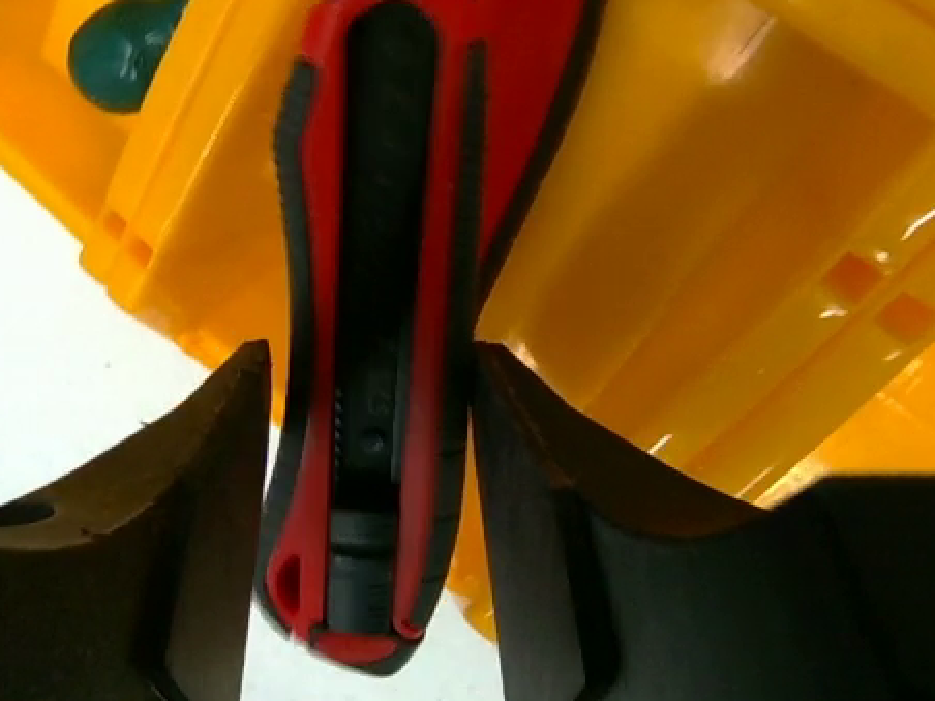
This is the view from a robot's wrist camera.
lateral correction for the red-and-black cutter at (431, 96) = right
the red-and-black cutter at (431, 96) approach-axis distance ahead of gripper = 17 mm
